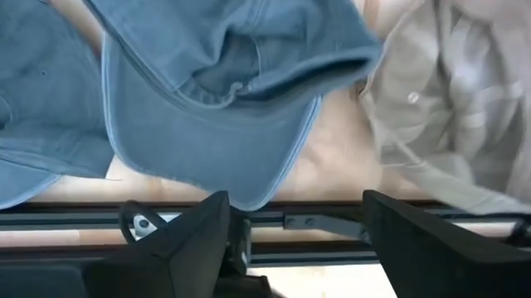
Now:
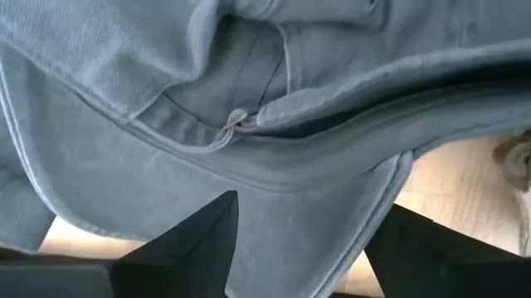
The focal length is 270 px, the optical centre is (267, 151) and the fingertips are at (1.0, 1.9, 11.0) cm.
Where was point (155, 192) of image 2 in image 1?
[179, 137]
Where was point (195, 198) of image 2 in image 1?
[204, 140]
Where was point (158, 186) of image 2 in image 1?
[181, 134]
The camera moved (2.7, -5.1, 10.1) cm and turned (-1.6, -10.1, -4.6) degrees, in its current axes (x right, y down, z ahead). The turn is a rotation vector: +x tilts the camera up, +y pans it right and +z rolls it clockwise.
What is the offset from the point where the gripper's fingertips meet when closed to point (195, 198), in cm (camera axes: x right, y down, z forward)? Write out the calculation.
Same point in image 1: (204, 140)
Lens distortion: small
With the camera's turn undone = (204, 140) rotated by (1.6, 10.1, 4.6) degrees = (254, 130)
Shift in y = 130 - 198 = -68 px
Pixels from centre = 130 - 151 = -21 px
Depth = (focal length × move down - pixels from centre × move ahead) / shift = (270 × (-5.1) - (-21) × 10.1) / (-68) = (-1377 - (-212.1)) / (-68) = -1164.9 / (-68) = 17.1 cm
Right of the camera = (x - centre x) × depth / focal length = (195 - 267) × 17.1 / 270 = -4.6 cm
Down from the camera = (y - centre y) × depth / focal length = (198 - 151) × 17.1 / 270 = 3.0 cm
From the fingertips = (right, down, depth) - fingertips = (-4.6, 3.0, 17.1) - (1.0, 1.9, 11.0) = (-5.6, 1.1, 6.1) cm
Between the fingers? no
